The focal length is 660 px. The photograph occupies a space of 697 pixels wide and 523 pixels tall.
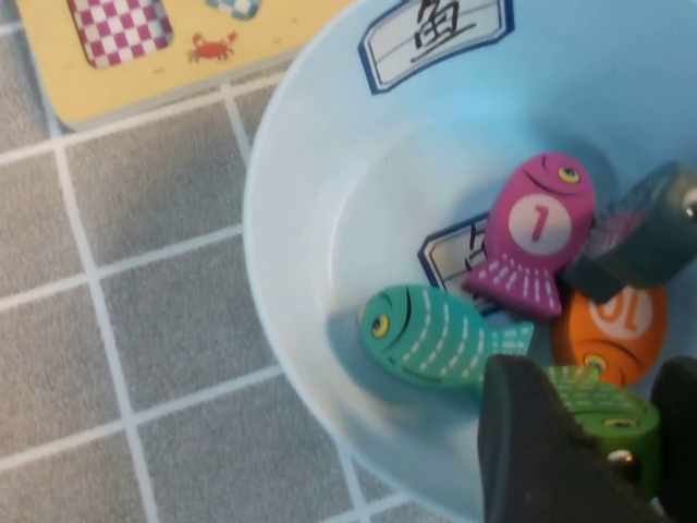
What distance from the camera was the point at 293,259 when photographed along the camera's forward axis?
148mm

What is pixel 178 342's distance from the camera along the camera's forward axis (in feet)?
0.545

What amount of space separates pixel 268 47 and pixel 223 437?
0.104m

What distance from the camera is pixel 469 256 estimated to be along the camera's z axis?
169 millimetres

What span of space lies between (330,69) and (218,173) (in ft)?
0.161

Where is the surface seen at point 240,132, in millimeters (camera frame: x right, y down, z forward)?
(-30, -37, 181)

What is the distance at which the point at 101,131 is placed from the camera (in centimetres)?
18.1

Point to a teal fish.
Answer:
(430, 332)

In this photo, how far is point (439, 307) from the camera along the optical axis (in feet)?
0.501

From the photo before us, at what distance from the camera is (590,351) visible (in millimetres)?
153

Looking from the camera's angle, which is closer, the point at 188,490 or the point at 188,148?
the point at 188,490

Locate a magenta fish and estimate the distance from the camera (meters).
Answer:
[534,233], 0.159 meters

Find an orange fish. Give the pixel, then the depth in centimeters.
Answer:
(615, 328), 15.4 centimeters

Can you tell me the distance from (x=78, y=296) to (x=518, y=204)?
0.112 m

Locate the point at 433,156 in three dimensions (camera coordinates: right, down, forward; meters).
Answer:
(0.022, -0.030, 0.178)

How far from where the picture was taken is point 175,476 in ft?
0.518

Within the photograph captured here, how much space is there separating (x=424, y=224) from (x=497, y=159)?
0.027m

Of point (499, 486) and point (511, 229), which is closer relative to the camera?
point (499, 486)

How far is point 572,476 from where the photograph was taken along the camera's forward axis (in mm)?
74
